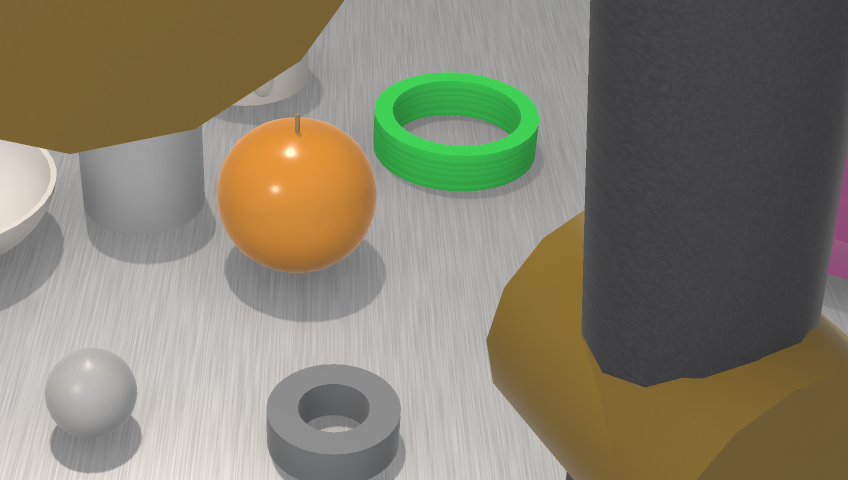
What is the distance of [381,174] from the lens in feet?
2.724

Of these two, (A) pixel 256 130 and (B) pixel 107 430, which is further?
(A) pixel 256 130

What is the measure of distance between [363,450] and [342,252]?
0.138 m

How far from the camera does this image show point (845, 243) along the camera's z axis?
78.9 centimetres

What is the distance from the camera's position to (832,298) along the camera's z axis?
2.476ft

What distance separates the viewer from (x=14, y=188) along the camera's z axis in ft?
2.549

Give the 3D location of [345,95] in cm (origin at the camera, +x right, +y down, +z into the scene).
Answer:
(-4.9, -9.1, 90.4)

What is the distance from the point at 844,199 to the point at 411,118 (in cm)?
26.1

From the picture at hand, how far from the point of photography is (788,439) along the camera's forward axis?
1.375 ft

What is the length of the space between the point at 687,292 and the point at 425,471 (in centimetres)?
25.8

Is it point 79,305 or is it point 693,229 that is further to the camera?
point 79,305

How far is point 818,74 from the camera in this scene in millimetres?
362

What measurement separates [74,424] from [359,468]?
124 millimetres

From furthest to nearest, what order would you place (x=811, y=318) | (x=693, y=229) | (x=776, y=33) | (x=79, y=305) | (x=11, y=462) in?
(x=79, y=305)
(x=11, y=462)
(x=811, y=318)
(x=693, y=229)
(x=776, y=33)

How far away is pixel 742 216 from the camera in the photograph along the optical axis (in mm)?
384

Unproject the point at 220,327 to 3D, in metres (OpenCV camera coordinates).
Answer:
(-0.100, 0.043, 0.708)

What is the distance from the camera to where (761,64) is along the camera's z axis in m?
0.355

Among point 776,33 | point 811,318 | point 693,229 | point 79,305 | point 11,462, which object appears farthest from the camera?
point 79,305

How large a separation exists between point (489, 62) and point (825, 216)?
56.4 cm

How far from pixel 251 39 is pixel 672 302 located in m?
0.202

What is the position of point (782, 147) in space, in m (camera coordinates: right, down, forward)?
(0.093, -0.024, 0.371)

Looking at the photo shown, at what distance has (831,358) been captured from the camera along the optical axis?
0.419 metres
